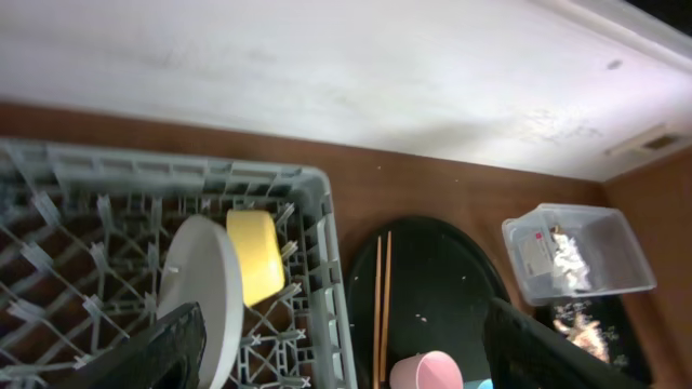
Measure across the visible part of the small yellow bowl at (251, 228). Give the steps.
Real size: about 10.0 cm
Edge pixels: (246, 211), (266, 296)
Size in pixels = sqrt((266 - 246)^2 + (296 - 211)^2) = 87 px
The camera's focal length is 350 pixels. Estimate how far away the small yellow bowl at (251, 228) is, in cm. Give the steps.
Depth = focal length * real size / size in pixels = 350 * 10.0 / 87 = 40.2 cm
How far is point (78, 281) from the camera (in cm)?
40.3
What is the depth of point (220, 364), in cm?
28.7
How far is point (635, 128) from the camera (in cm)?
76.7
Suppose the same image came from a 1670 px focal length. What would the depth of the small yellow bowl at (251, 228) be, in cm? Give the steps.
Depth = focal length * real size / size in pixels = 1670 * 10.0 / 87 = 192.0 cm
